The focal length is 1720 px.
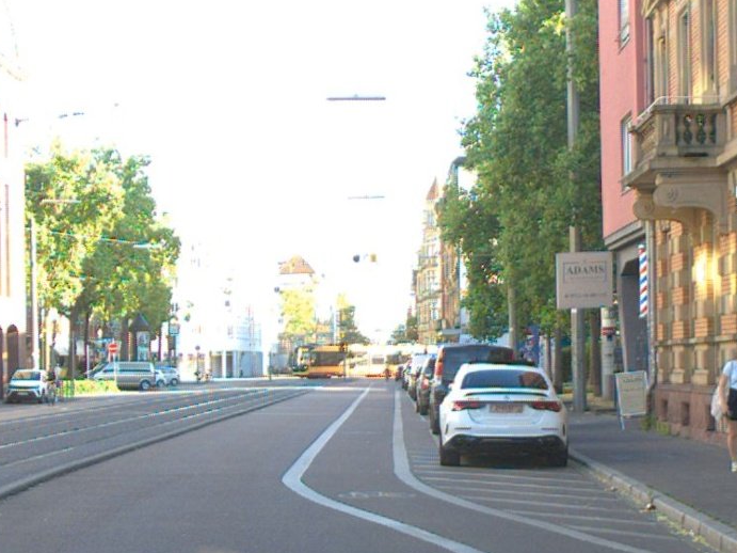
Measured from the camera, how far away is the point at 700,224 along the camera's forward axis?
3023 cm

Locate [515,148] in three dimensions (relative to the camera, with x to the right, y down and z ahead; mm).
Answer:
(4201, -3464, 49309)

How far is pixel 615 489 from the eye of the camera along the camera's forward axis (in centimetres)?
2122

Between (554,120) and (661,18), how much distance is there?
18.2 meters

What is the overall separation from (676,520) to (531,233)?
110 feet

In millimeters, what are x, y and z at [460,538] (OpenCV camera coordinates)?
(846, 2293, 15730)

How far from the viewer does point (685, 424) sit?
3185cm

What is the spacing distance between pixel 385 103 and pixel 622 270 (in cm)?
1111

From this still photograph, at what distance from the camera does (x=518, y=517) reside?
58.5 ft

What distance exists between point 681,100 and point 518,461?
20.1 ft

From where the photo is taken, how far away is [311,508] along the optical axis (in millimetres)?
18732

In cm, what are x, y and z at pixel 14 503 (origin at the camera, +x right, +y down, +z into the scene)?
(-395, 241, 1911)

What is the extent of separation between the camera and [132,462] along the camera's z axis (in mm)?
26881

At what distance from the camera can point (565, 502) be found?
1969 cm

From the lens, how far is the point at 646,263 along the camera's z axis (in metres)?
35.6

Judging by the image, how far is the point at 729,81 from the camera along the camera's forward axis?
27.4 metres
